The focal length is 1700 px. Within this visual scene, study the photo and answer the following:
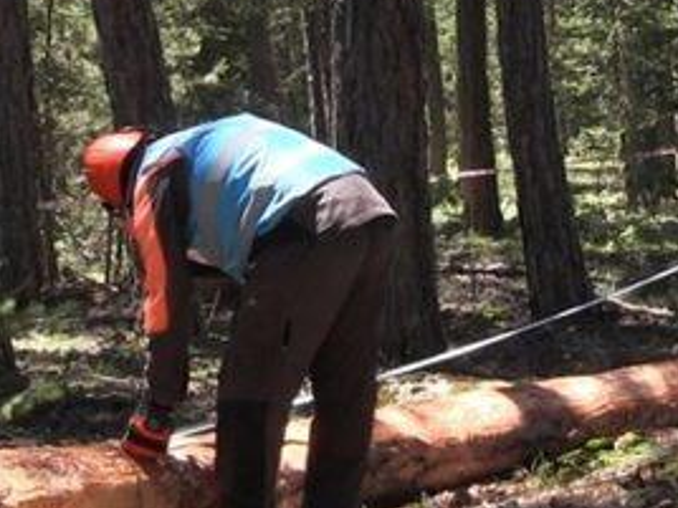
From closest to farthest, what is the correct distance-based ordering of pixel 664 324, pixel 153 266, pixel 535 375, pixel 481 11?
1. pixel 153 266
2. pixel 535 375
3. pixel 664 324
4. pixel 481 11

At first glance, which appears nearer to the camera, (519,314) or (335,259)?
(335,259)

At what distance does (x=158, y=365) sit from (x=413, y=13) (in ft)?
18.8

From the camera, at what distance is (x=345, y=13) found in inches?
427

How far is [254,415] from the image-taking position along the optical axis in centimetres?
566

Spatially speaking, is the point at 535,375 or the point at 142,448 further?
the point at 535,375

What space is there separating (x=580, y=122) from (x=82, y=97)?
16.4 m

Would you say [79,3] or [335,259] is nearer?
[335,259]

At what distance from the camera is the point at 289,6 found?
27138 millimetres

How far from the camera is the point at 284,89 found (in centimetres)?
3539

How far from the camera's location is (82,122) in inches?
910

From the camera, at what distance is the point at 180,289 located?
5616 mm

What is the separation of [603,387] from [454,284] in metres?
9.43

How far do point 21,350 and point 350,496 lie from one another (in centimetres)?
777

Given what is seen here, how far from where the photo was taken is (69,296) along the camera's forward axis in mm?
17764

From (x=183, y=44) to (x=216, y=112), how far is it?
1.16 meters

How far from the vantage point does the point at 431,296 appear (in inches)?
463

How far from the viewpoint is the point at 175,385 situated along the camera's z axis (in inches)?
220

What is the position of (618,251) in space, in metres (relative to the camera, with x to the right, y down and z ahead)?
(3.26, -0.03, 19.77)

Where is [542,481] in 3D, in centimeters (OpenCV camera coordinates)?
(88, 99, 731)

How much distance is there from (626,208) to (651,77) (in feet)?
10.4

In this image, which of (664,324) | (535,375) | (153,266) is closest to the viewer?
(153,266)

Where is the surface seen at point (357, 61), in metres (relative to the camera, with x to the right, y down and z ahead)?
(0.12, -1.22, 10.84)
